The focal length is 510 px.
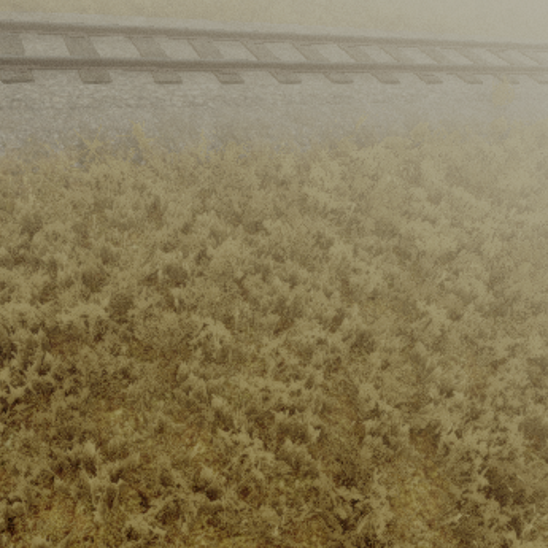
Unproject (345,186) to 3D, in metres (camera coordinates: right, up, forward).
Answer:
(1.17, 1.38, 8.52)

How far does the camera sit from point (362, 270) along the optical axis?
7.01 m

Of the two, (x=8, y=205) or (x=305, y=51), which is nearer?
(x=8, y=205)

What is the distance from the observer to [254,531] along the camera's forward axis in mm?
4234

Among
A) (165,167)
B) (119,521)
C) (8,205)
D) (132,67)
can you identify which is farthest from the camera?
(132,67)

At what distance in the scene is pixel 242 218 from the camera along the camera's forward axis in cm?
763

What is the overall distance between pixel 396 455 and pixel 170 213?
4.55m

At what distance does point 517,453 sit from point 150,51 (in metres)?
9.36

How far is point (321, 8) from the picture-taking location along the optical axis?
50.2 ft

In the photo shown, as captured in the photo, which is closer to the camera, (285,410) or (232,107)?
(285,410)

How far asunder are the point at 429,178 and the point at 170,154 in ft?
14.9

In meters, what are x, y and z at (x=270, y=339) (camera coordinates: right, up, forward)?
(-0.04, -0.81, 6.05)

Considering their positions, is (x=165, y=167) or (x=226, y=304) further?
(x=165, y=167)

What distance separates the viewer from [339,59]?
12070 mm

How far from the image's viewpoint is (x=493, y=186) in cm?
942

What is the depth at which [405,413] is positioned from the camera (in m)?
5.22

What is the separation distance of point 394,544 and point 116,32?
33.8 ft

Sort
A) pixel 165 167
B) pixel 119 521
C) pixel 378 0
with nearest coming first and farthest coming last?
pixel 119 521, pixel 165 167, pixel 378 0

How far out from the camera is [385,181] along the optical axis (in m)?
8.36

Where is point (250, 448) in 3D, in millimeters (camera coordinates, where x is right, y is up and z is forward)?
(-216, -1594, 4451)

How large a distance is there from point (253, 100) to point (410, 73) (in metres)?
4.45

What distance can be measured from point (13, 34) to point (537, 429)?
1063 cm

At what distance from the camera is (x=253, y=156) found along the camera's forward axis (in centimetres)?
854
